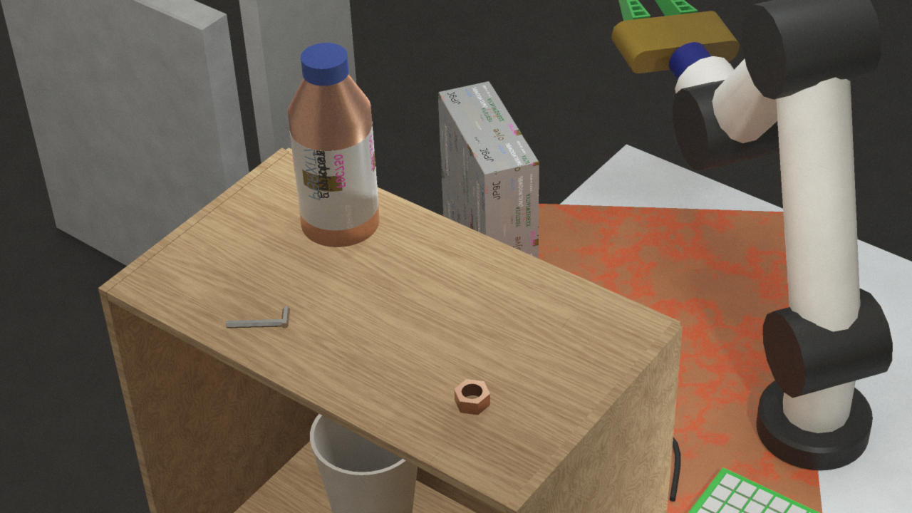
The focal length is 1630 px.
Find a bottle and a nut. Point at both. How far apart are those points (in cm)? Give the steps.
Bottle: at (333, 151), depth: about 105.5 cm
Nut: at (472, 390), depth: about 99.5 cm
Difference in the image plane: about 17.5 cm
Depth difference = 105.5 - 99.5 = 6.0 cm
Straight-line distance = sqrt(difference in the image plane^2 + depth difference^2) = sqrt(17.5^2 + 6.0^2) = 18.5 cm
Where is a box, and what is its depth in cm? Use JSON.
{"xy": [487, 168], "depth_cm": 180.3}
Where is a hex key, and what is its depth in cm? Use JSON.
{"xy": [262, 323], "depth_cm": 104.7}
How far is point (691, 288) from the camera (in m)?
1.956
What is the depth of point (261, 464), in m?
1.325
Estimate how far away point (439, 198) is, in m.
3.423
